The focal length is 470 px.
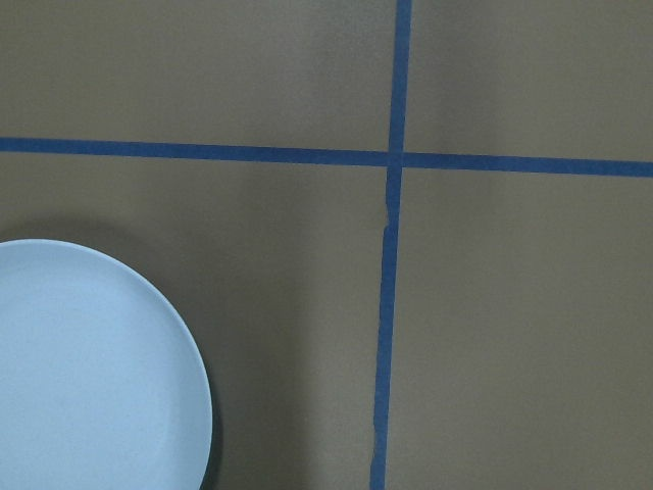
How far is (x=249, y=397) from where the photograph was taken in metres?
0.33

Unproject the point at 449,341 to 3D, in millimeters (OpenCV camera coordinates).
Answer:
(82, 66, 318)

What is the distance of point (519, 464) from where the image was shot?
1.042ft

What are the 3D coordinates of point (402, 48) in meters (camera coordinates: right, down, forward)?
(0.050, -0.130, 0.314)

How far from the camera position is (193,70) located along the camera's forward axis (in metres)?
0.32

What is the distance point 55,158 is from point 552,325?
1.171 feet

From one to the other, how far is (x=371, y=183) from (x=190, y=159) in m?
0.12

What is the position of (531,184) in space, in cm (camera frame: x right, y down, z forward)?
(13.5, -3.9, 31.3)

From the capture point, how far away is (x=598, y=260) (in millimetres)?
313

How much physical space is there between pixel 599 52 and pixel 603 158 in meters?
0.07

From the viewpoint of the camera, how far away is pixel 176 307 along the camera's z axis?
1.074 feet

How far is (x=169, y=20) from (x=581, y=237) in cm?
31.2

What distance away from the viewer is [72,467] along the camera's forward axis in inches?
12.84

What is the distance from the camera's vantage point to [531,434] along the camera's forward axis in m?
0.32

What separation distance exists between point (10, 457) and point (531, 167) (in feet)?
1.34

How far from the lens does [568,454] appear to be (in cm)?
31.6

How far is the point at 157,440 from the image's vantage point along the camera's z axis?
323 millimetres
